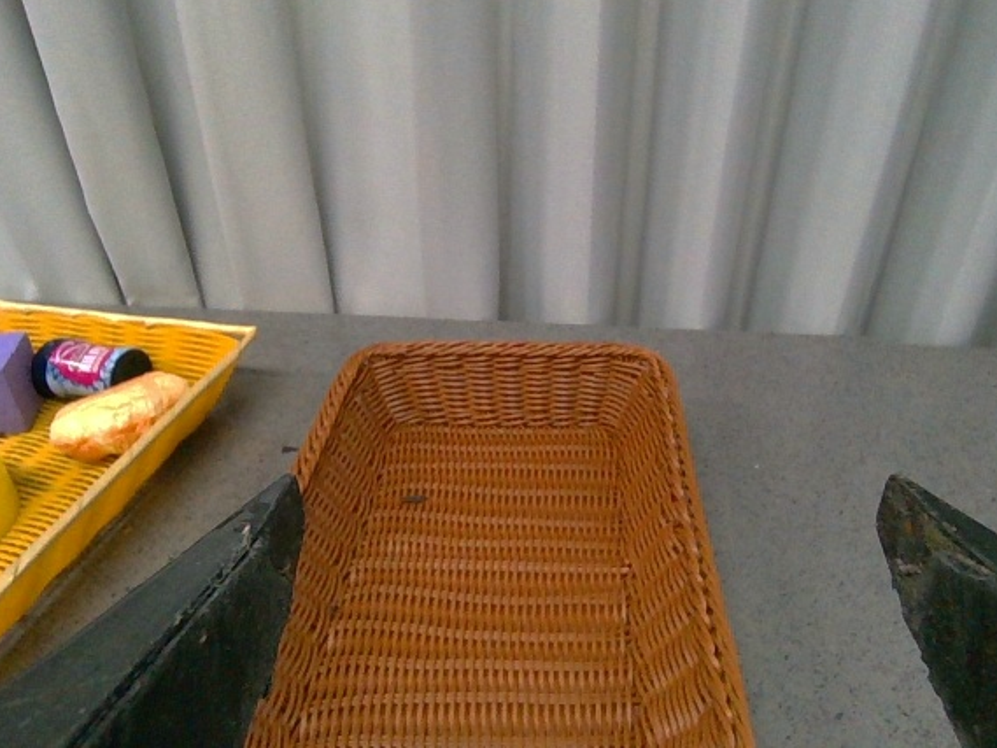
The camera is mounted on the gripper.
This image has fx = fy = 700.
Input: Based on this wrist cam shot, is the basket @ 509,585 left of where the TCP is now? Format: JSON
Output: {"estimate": true}
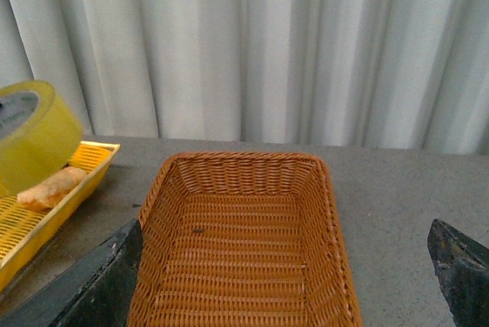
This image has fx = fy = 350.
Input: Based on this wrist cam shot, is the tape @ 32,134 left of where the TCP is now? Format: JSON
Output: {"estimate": true}
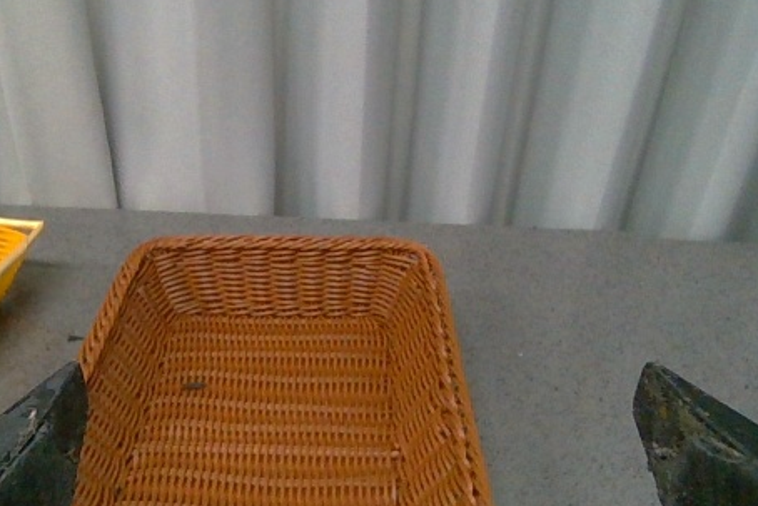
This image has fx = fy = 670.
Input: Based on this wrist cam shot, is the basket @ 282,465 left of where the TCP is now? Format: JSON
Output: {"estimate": true}
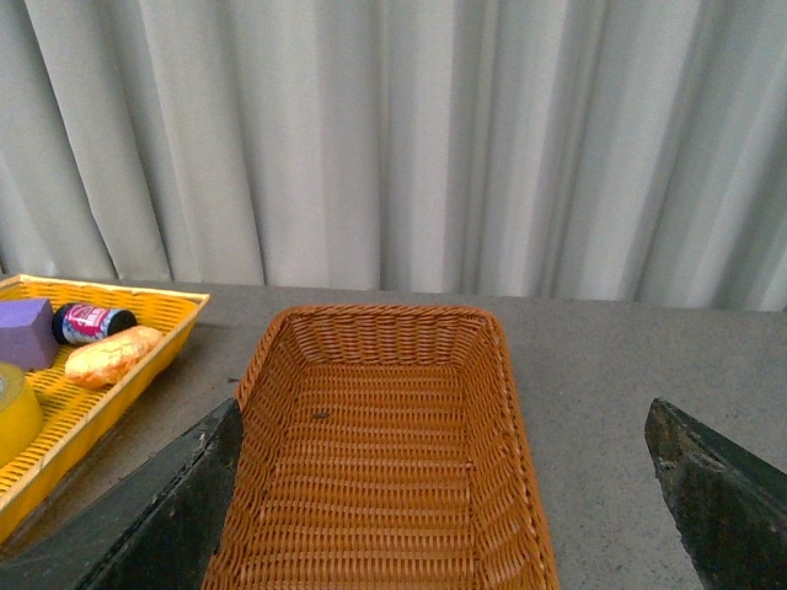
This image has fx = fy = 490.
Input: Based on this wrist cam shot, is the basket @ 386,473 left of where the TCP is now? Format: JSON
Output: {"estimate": true}
